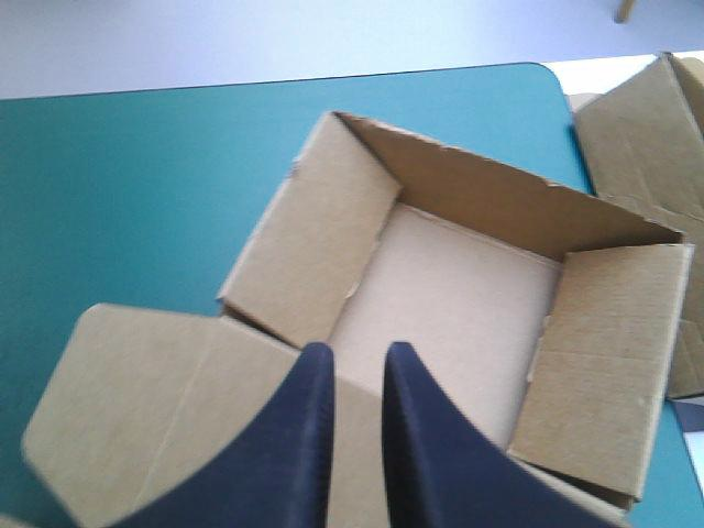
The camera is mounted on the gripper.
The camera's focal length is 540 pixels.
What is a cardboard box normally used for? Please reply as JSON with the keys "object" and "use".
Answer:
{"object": "cardboard box", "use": "storing or shipping items"}
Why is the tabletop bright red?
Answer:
It's teal, not red
Estimate the distance that separates the open tray at pixel (462, 319) and pixel (62, 202). In m, please.
Answer:
0.385
which one is more distant the open tray at pixel (462, 319) or pixel (644, 328)
Answer:
open tray at pixel (462, 319)
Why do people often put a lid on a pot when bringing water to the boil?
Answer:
The lid keeps heat in, so the water boils faster.
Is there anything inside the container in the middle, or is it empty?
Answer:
It looks empty
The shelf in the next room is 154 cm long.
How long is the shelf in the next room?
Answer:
154 cm
I'm trying to tell which is farther from the camera, pixel (468, 392) or pixel (169, 47).
Answer:
pixel (169, 47)
